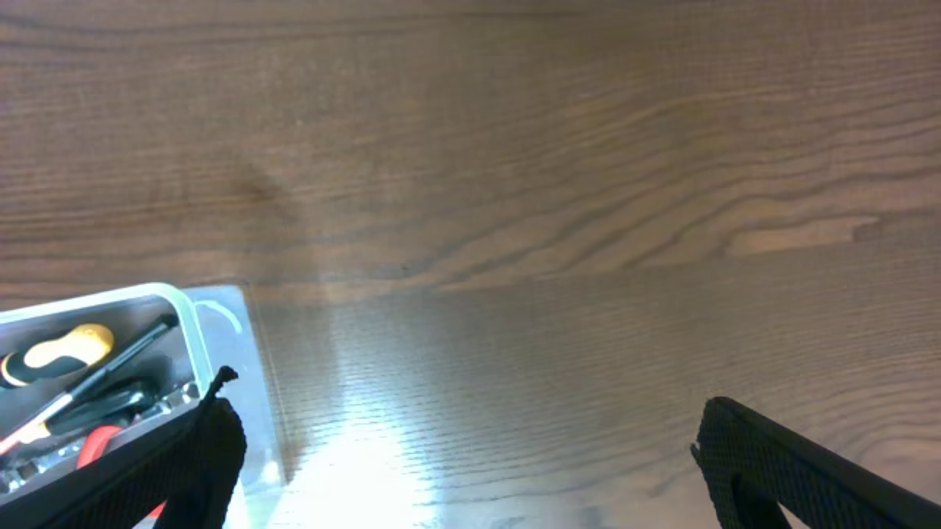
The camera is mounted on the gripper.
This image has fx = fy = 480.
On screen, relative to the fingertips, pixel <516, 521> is lower.
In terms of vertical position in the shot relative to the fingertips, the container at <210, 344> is further up.
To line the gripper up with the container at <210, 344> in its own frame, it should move 19.0 cm left and 12.9 cm down.
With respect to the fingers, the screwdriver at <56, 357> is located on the left.
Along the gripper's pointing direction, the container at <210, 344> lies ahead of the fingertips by 22.0 cm.
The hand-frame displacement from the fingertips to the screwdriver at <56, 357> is 27.4 cm left, 11.7 cm down and 18.6 cm forward.
